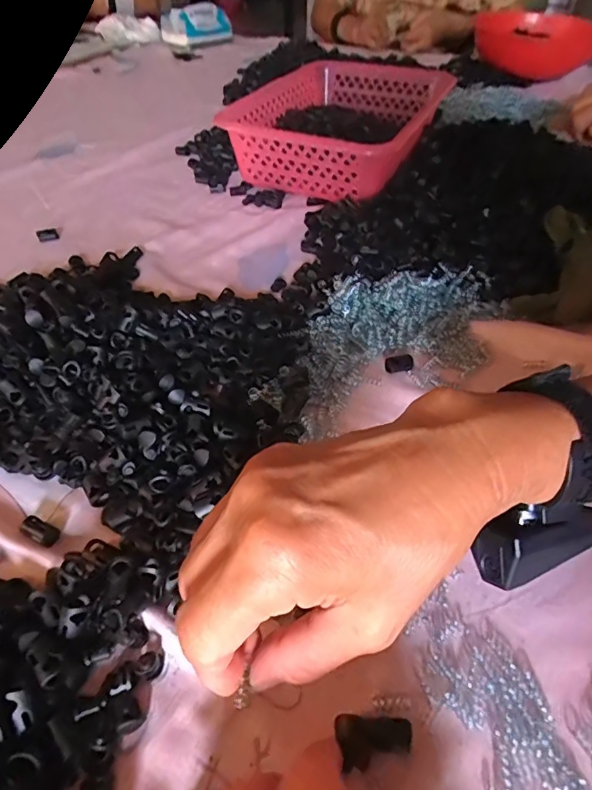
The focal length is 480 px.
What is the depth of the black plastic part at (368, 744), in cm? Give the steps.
Opposite edges: (335, 738), (412, 738)
Real size ≈ 3.3 cm
Size in pixels = 412 − 335 = 77 px
Distance = focal length × real size / size in pixels = 480 × 3.3 / 77 = 20.6 cm
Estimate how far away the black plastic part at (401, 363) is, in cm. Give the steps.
Opposite edges: (384, 365), (414, 361)
Real size ≈ 2.3 cm
Size in pixels = √((414 − 384)² + (365 − 361)²) = 30 px
Distance = focal length × real size / size in pixels = 480 × 2.3 / 30 = 36.8 cm
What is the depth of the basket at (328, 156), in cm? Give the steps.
Opposite edges: (214, 118), (418, 140)
Real size ≈ 26.3 cm
Size in pixels = √((418 − 214)² + (140 − 118)²) = 205 px
Distance = focal length × real size / size in pixels = 480 × 26.3 / 205 = 61.6 cm
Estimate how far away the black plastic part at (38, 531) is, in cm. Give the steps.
Opposite edges: (22, 522), (57, 541)
Real size ≈ 2.3 cm
Size in pixels = √((57 − 22)² + (541 − 522)²) = 40 px
Distance = focal length × real size / size in pixels = 480 × 2.3 / 40 = 27.6 cm
